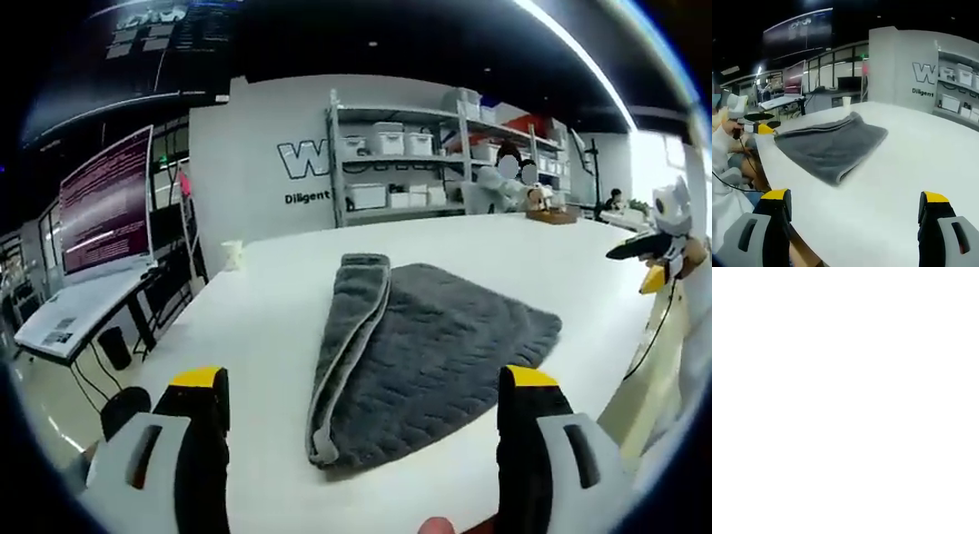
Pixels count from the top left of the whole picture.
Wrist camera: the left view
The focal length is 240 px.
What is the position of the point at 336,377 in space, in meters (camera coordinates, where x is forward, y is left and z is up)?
(0.196, 0.021, -0.100)

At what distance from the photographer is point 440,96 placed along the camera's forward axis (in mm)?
2657

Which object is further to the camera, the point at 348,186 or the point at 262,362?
the point at 348,186

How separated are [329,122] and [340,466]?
302.0 cm

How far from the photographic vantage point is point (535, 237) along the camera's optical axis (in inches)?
28.47

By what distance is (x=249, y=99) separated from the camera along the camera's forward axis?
2.056 m

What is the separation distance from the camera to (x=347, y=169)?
8.798 feet

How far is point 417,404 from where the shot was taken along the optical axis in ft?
0.569

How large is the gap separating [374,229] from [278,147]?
2.072 metres

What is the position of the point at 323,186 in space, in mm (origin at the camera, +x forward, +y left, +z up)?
(2684, 429, 962)

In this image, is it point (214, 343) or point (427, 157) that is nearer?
point (214, 343)

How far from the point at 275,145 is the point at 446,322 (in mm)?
2790

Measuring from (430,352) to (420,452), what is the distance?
113mm

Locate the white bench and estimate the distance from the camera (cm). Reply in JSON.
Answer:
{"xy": [278, 334], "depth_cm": 32.4}

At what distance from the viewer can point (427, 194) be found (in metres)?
2.680

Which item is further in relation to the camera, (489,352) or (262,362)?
(262,362)

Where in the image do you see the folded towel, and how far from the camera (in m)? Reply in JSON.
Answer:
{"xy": [428, 362], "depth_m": 0.221}

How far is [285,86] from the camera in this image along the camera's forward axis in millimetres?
2145

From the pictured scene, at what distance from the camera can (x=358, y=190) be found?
2.426m
